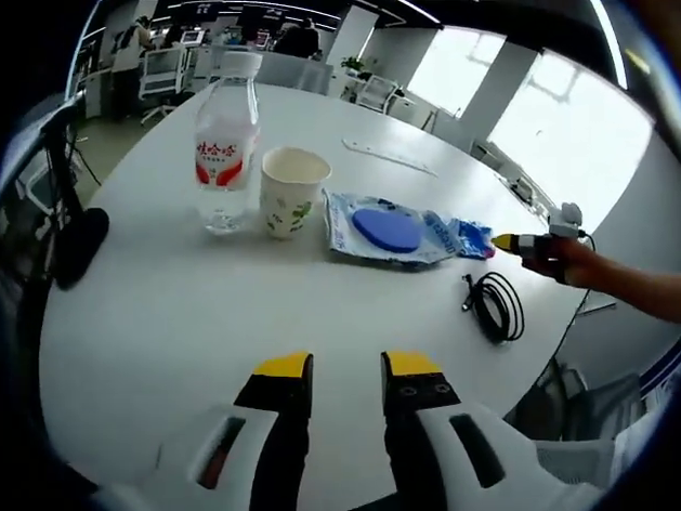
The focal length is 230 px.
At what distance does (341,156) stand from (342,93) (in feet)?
10.217

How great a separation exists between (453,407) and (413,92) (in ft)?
15.405

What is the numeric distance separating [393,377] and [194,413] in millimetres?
145

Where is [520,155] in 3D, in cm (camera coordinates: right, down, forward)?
(210.8, -118.2, 187.7)

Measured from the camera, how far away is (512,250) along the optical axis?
1.081 feet

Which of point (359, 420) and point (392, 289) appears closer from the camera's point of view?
point (359, 420)

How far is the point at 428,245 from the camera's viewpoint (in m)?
0.317

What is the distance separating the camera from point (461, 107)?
8.225ft

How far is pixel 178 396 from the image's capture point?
0.364 ft

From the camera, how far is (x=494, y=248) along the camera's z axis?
39.4 centimetres

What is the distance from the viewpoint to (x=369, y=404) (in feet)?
0.528

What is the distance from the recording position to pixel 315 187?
0.199 meters

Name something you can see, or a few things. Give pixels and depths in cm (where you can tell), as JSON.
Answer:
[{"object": "coiled black cable", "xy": [495, 304]}, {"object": "blue disc", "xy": [385, 227], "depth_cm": 29.9}, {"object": "paper cup", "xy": [291, 192], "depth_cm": 18.9}, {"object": "clear water bottle", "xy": [226, 142]}]

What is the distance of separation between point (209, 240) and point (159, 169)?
175 mm

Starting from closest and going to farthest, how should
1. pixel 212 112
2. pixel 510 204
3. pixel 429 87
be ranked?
pixel 212 112
pixel 510 204
pixel 429 87

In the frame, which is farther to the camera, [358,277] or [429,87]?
[429,87]

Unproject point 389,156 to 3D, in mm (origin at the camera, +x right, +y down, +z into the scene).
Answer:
(123, -252, 535)

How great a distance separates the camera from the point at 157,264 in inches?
6.56
